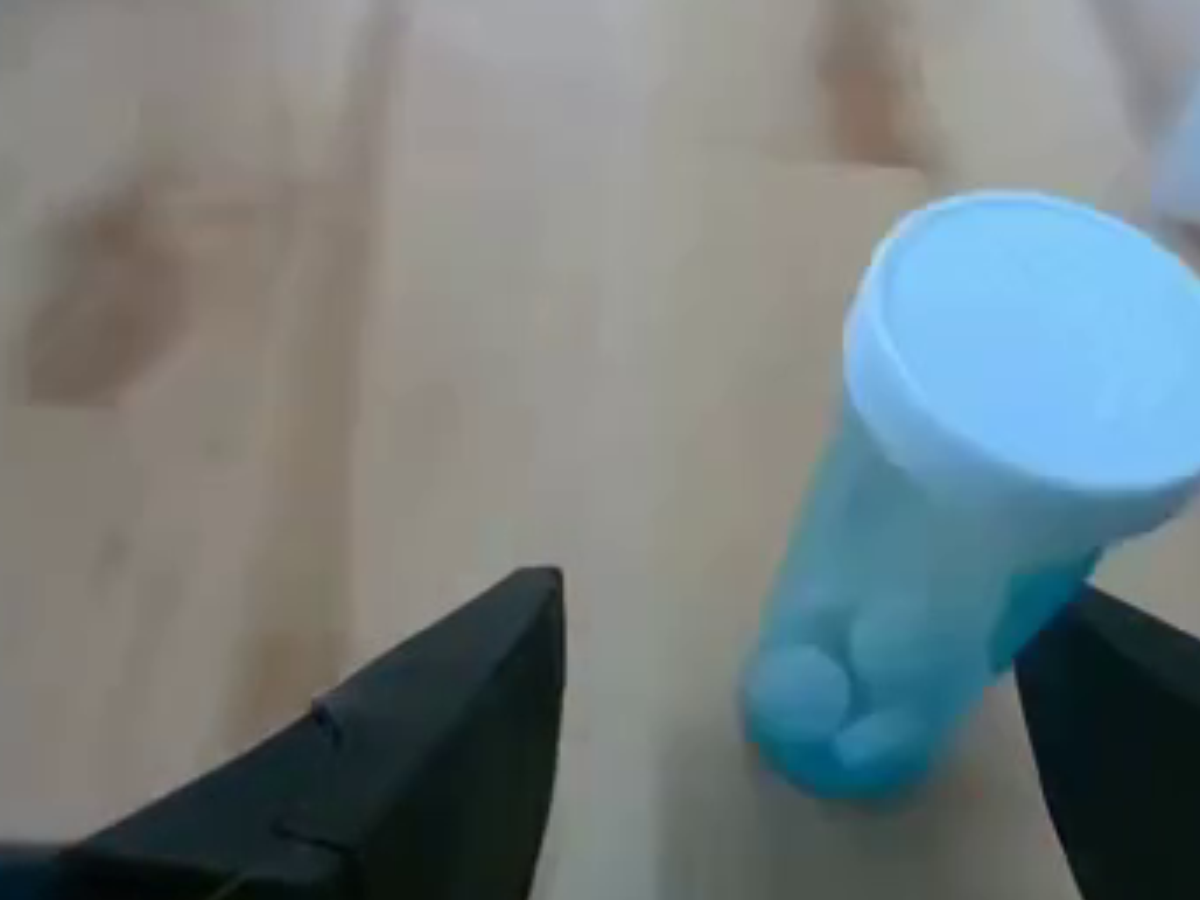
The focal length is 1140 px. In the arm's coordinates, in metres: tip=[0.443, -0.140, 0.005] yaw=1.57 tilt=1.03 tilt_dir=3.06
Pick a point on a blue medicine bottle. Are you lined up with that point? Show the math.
Blue medicine bottle: at (984, 506)
Spot straight below the gripper: (815, 627)
Error right in the picture ≈ 0.003 m
Error up in the picture ≈ -0.012 m (measured parallel to the ground, though from here the point appears above the landing spot)
Picture right, in the arm's axes = (cos(yaw), sin(yaw)) = (cos(1.57), sin(1.57)) = (0.001, 1.000)
Picture up, in the arm's axes = (-sin(yaw), cos(yaw)) = (-1.000, 0.001)
Move = error right × picture right + error up × picture up = 0.003 × (0.001, 1.000) + (-0.012) × (-1.000, 0.001) = (0.012, 0.003) m
New position = tip + move = (0.443, -0.140) + (0.012, 0.003) = (0.455, -0.137) m
Distance to move = √(0.012² + 0.003²) = 0.012 m
Lined up (within 0.02 m)? 0.012 < 0.02, so yes
